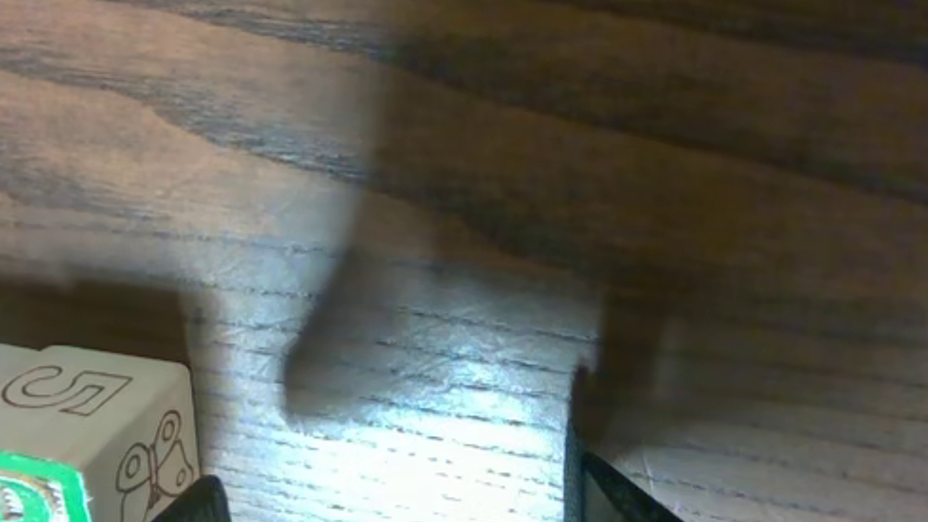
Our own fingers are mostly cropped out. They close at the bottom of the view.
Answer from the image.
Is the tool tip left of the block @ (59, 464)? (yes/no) No.
